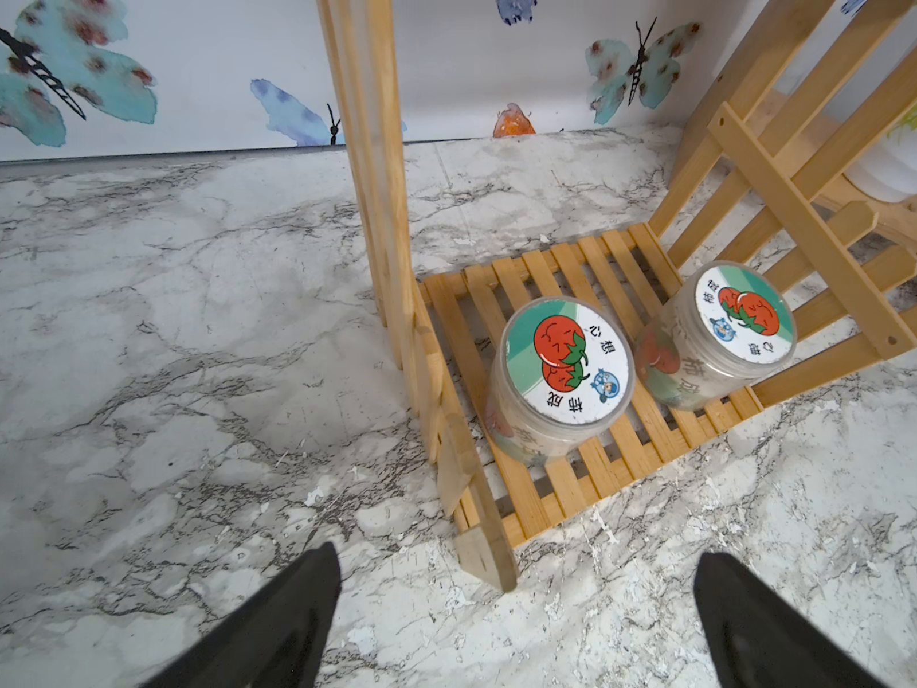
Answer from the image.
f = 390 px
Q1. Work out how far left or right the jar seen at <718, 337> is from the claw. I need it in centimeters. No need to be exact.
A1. right: 13 cm

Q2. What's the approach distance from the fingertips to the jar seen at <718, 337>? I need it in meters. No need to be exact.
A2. ~0.17 m

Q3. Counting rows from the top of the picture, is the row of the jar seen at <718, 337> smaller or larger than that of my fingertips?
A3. smaller

